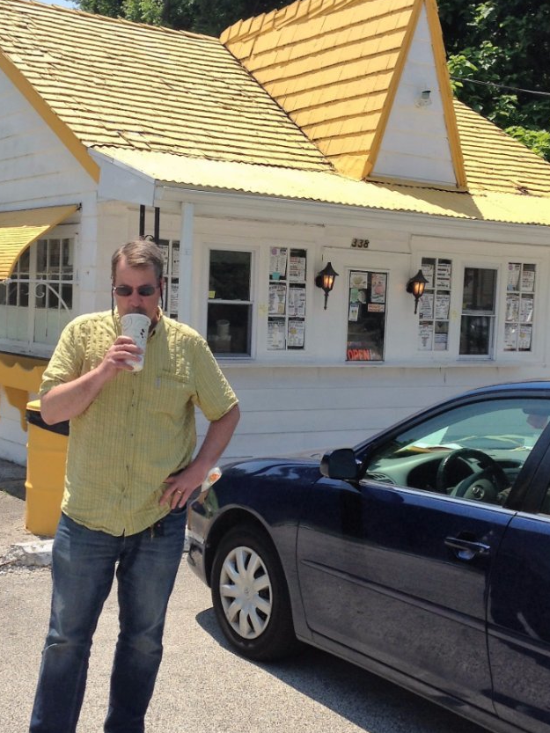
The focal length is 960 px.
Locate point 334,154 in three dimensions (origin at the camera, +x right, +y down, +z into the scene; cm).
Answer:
(63, -222, 1002)

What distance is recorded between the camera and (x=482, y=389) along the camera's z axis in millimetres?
3940

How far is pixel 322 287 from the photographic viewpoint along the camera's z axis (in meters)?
9.26

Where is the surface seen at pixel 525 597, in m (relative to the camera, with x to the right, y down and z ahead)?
(0.84, 0.78, 3.22)

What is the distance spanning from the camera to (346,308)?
31.3 feet

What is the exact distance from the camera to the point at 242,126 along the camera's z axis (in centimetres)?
995

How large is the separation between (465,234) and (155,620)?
6578mm

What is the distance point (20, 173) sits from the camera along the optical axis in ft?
31.6

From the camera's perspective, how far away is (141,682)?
11.3 ft

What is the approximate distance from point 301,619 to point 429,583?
891 millimetres

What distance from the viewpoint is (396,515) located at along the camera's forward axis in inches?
151

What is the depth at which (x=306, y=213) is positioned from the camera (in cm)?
771

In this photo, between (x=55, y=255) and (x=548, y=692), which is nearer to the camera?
(x=548, y=692)

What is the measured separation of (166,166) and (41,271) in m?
2.58

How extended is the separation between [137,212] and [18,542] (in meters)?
3.20

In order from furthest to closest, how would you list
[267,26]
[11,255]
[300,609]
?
[267,26] → [11,255] → [300,609]

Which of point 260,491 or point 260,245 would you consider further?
point 260,245

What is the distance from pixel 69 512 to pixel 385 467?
1459 millimetres

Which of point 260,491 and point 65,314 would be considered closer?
point 260,491

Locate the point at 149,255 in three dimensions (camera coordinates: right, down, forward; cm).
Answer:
(-42, -37, 321)

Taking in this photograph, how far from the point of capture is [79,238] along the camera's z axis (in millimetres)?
8571

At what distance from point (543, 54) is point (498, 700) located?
17.3 m

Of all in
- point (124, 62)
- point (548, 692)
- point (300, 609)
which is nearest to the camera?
point (548, 692)
